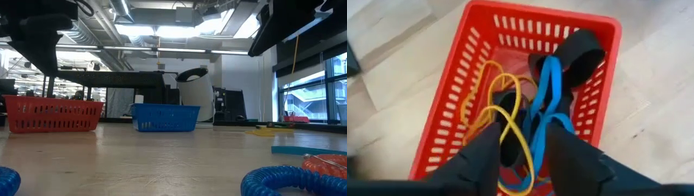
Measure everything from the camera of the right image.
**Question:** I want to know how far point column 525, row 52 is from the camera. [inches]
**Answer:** 8.8 in.

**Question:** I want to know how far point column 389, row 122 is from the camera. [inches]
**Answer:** 9.1 in.

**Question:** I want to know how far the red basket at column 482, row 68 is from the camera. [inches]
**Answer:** 8.4 in.

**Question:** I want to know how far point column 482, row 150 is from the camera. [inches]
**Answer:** 3.0 in.

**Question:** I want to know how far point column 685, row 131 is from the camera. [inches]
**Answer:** 7.7 in.

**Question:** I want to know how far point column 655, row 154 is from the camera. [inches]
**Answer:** 7.7 in.

